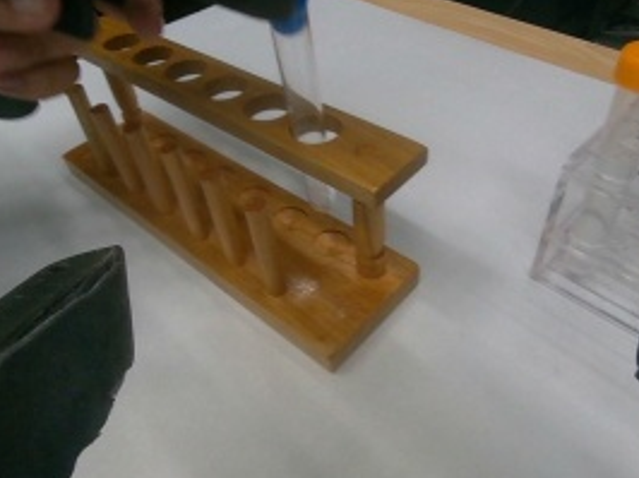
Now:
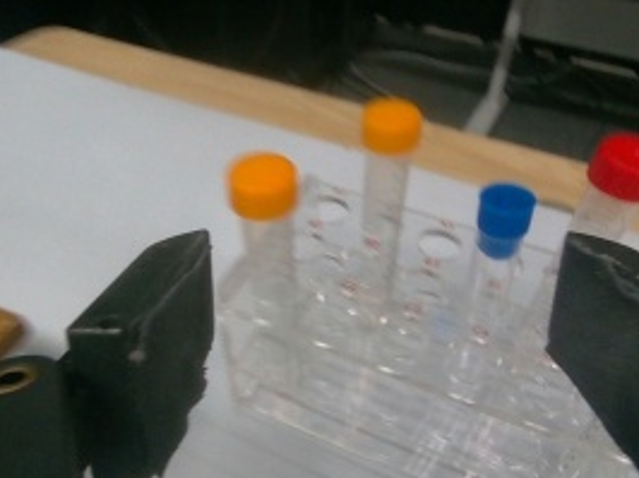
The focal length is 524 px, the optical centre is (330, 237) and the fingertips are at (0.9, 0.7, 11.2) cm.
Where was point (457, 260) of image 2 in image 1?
out of view
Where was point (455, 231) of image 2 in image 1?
out of view
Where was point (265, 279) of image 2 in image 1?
[612, 154]
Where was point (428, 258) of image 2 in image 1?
out of view
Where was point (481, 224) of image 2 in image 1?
out of view
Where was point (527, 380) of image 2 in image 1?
out of view
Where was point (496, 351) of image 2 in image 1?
out of view
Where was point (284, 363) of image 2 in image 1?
[596, 242]
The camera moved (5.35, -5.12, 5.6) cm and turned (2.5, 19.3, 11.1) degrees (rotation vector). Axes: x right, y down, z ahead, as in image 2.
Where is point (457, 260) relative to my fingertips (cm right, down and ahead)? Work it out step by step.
Same point in image 1: out of view, so can't triangulate
Depth by eye ≈ 20.2 cm
Right of the camera = (x - centre x) × depth / focal length = (457 - 330) × 20.2 / 524 = 4.9 cm
Down from the camera = (y - centre y) × depth / focal length = (260 - 237) × 20.2 / 524 = 0.9 cm
Offset = (right, down, depth) - fingertips = (4.9, 0.9, 20.2) - (0.9, 0.7, 11.2) = (4.0, 0.2, 9.0) cm
Would the fingertips close on that exact spot? no
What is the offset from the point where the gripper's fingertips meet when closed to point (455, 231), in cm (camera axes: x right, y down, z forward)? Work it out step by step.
Same point in image 1: out of view, so can't triangulate
Depth by eye ≈ 21.3 cm
Right of the camera = (x - centre x) × depth / focal length = (455 - 330) × 21.3 / 524 = 5.1 cm
Down from the camera = (y - centre y) × depth / focal length = (231 - 237) × 21.3 / 524 = -0.2 cm
Offset = (right, down, depth) - fingertips = (5.1, -0.2, 21.3) - (0.9, 0.7, 11.2) = (4.2, -0.9, 10.1) cm
Would the fingertips close on that exact spot? no
